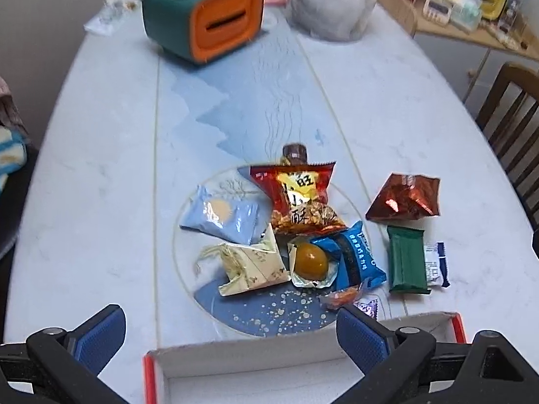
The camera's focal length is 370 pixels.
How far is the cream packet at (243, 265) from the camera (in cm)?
39.3
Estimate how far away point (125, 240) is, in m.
0.444
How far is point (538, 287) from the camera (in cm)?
41.1
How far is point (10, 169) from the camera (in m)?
0.866
